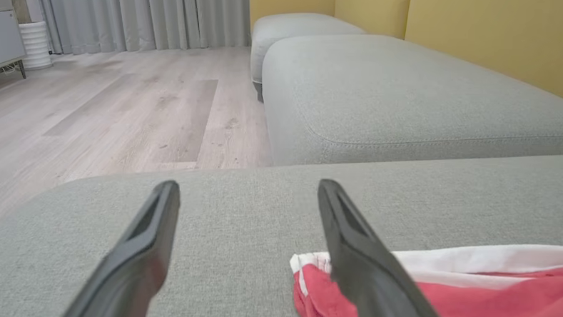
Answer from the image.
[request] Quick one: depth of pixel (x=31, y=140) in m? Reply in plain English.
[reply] Close to 1.38 m.
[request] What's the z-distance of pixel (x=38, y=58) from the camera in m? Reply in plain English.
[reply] Depth: 2.64 m.
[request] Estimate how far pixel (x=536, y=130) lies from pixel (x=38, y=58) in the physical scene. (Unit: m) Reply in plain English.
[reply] 3.24 m or so.
